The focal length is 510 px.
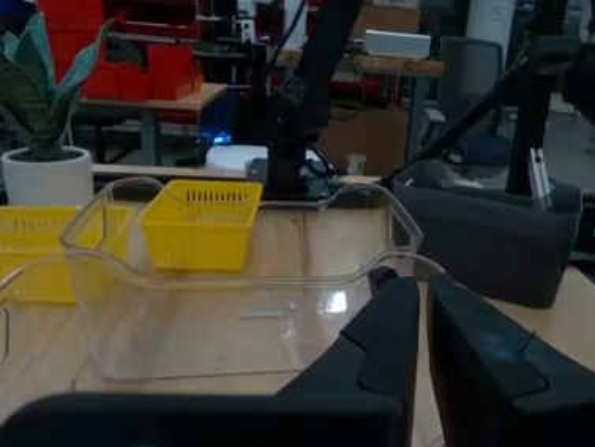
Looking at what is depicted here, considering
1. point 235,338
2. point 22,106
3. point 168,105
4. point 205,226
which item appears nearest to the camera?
point 235,338

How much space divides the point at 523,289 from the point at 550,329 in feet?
0.17

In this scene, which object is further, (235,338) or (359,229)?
(359,229)

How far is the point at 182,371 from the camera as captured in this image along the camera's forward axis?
42.9cm

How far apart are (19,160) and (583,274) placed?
0.72m

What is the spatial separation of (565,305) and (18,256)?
53.7cm

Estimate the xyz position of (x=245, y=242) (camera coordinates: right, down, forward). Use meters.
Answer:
(-0.054, 0.020, 0.578)

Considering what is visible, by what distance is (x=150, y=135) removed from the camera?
238.2 centimetres

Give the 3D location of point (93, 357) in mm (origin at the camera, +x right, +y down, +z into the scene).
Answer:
(-160, 107, 441)

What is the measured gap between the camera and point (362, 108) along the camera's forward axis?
273.0 centimetres

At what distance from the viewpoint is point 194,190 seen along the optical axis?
69.2 centimetres

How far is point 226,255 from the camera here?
0.58m

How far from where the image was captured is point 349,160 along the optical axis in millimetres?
2602

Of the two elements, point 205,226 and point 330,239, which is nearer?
point 205,226

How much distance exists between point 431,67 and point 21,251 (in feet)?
6.92

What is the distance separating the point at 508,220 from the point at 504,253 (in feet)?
0.13

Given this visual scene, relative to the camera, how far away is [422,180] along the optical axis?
572mm

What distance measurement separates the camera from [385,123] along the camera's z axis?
2.73 m

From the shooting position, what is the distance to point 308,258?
2.046 ft

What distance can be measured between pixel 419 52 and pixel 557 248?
2031mm

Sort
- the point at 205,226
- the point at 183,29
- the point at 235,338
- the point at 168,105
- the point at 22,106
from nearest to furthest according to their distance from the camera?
the point at 235,338 < the point at 205,226 < the point at 22,106 < the point at 168,105 < the point at 183,29

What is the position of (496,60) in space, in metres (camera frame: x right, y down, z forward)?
(1.248, -1.026, 3.037)

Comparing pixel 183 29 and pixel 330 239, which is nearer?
pixel 330 239
